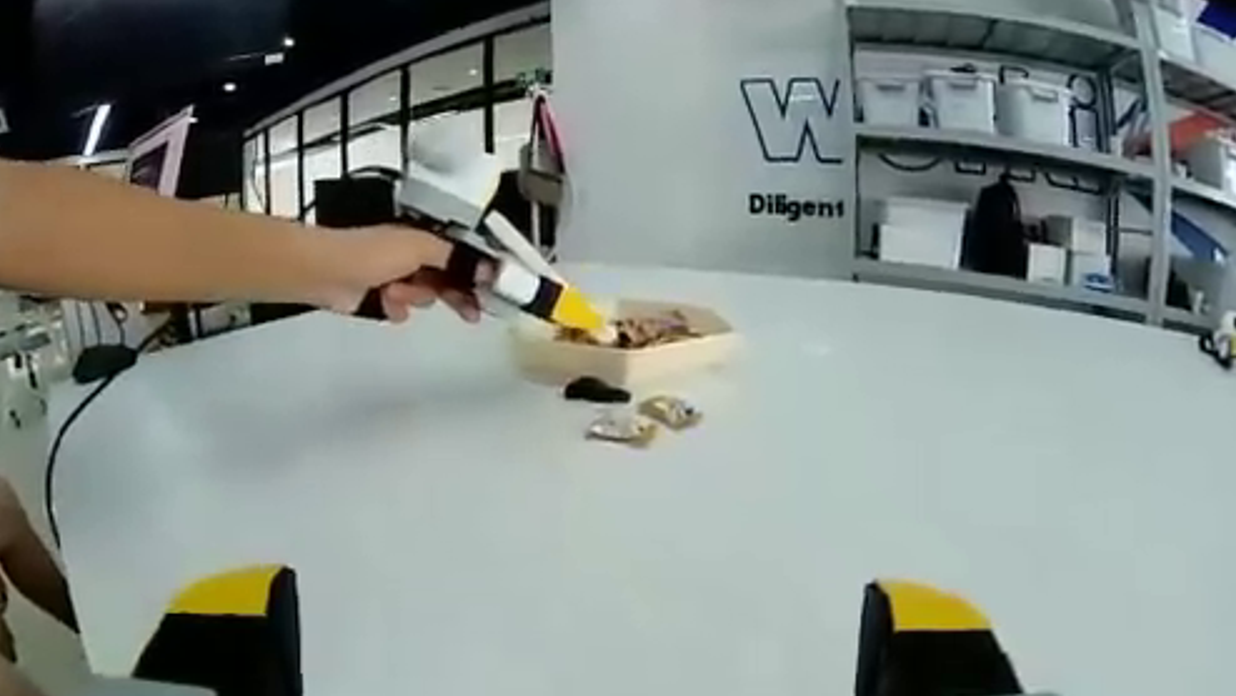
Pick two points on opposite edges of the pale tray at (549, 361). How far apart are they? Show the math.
Actual span ≈ 19.0 cm
Edges: (511, 348), (736, 348)
Apparent span = 736 - 511 = 225 px
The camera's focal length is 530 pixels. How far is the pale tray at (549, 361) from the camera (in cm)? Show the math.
Distance = focal length × actual span / apparent span = 530 × 19.0 / 225 = 44.8 cm
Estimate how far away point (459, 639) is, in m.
0.160
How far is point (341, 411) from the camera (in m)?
0.369
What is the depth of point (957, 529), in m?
0.190
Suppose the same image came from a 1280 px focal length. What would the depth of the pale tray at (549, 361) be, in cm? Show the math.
Distance = focal length × actual span / apparent span = 1280 × 19.0 / 225 = 108.1 cm
